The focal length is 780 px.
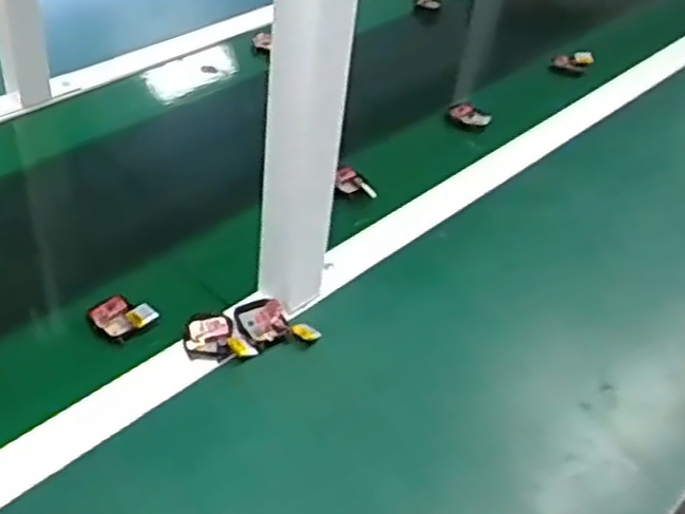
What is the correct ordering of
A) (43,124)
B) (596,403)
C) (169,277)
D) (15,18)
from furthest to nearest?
(43,124)
(15,18)
(169,277)
(596,403)

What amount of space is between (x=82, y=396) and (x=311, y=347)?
182mm

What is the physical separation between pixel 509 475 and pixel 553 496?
3.1cm

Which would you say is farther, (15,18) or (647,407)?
(15,18)

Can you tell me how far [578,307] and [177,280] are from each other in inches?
13.44

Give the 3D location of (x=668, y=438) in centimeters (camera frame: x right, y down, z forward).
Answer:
(23.7, 13.3, 61.0)

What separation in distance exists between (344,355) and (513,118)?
0.410 metres

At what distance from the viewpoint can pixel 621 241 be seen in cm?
72.8

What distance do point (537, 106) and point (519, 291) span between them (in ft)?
1.147

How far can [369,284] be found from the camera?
2.214 feet

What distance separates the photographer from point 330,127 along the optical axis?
0.559 m

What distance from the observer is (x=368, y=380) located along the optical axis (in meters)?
0.589

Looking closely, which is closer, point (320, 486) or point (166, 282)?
point (320, 486)

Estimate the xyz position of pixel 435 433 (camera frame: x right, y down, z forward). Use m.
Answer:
(0.065, 0.125, 0.571)

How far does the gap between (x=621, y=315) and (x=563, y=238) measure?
0.321 ft

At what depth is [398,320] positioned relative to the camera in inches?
25.71

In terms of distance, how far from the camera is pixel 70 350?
59.9 centimetres

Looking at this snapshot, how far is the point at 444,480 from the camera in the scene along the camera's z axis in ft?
1.808

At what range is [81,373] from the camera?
0.595 metres

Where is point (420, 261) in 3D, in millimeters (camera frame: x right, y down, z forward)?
(68, 3, 707)

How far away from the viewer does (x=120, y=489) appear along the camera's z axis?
504 millimetres

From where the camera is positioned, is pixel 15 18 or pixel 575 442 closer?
pixel 575 442

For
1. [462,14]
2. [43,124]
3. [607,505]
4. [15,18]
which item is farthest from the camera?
[462,14]
